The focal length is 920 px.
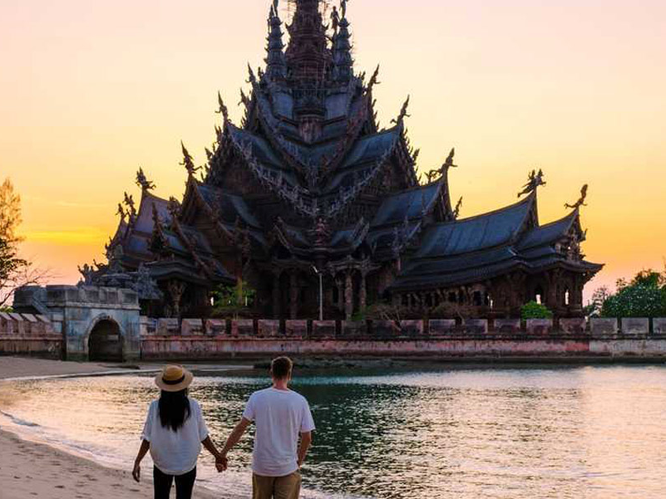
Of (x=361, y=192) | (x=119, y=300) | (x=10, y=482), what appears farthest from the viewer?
(x=361, y=192)

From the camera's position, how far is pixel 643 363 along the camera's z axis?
5141cm

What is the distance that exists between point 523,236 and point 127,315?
28.7 metres

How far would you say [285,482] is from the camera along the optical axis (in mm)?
7514

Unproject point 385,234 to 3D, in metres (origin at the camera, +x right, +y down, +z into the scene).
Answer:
(3.78, -1.08, 66.20)

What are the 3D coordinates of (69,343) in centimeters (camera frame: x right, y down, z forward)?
(-1230, 438, 4257)

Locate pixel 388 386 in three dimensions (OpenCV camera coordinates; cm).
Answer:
(201, 496, 3317)

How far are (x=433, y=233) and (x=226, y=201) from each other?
15.6 metres

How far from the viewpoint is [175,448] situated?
7.46m

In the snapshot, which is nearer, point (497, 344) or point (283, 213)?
point (497, 344)

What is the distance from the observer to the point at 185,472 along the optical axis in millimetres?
7484

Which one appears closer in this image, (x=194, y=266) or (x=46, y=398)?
(x=46, y=398)

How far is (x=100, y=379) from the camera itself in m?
33.6

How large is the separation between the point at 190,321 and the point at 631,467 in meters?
37.4

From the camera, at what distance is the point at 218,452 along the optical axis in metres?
7.56

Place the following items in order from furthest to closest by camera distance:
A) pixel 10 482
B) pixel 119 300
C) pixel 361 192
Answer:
pixel 361 192
pixel 119 300
pixel 10 482

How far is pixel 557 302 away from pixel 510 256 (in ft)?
13.5

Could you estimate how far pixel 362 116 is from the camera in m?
72.4

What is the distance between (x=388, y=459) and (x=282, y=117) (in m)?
62.5

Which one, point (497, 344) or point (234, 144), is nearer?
point (497, 344)

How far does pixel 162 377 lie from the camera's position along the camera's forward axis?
751 cm

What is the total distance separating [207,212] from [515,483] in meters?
54.0

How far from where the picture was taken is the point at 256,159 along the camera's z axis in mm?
69158
